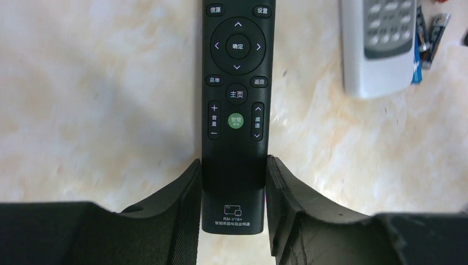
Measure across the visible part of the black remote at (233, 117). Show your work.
Physical size ≈ 3.7 cm
Opposite edges: (202, 117), (269, 117)
Size in the image = 269 - 202 = 67 px
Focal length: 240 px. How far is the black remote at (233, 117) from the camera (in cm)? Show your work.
Depth = focal length * physical size / size in the image = 240 * 3.7 / 67 = 13.3 cm
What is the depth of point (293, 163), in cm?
17.8
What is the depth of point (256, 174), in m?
0.140
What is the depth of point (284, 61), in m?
0.157
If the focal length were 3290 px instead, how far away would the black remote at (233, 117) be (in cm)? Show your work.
Depth = focal length * physical size / size in the image = 3290 * 3.7 / 67 = 181.7 cm
